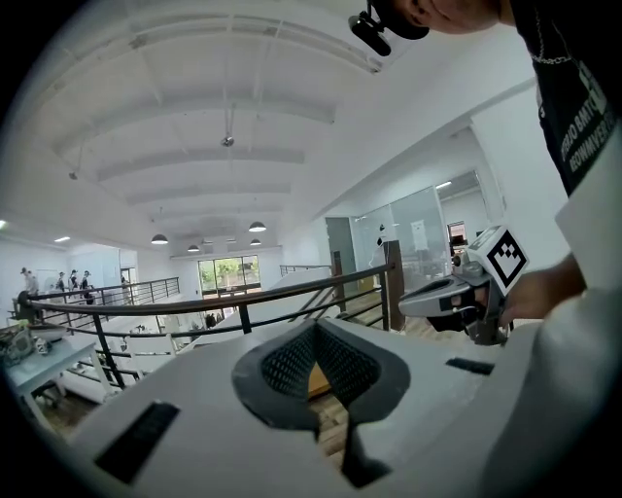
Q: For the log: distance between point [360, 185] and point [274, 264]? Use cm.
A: My estimate is 550.8 centimetres.
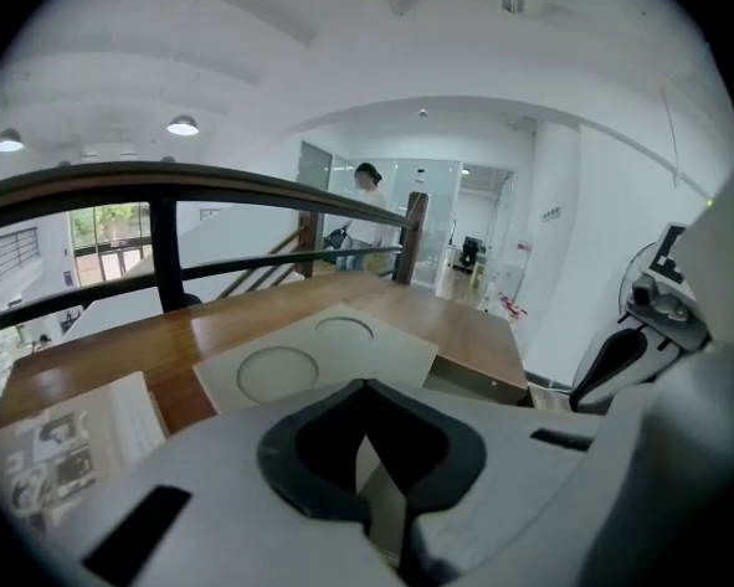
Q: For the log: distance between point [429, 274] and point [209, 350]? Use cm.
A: My estimate is 381.0 centimetres.
